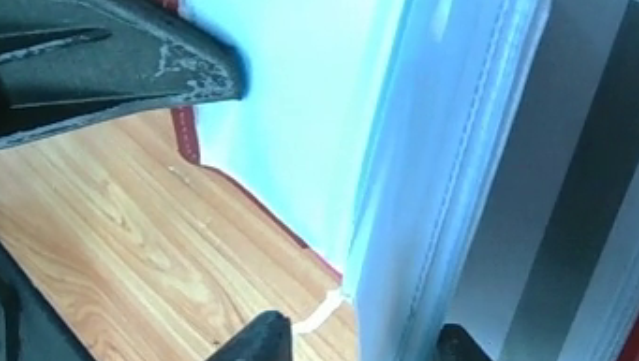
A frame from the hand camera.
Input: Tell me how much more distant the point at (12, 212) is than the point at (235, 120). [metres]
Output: 0.190 meters
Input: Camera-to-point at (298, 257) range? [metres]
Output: 0.229 meters
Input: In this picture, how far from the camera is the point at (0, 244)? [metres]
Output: 0.445 meters
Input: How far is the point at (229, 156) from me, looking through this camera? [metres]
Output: 0.236 meters
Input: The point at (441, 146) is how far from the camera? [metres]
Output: 0.132 meters
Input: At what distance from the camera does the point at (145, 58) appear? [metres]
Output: 0.216 meters
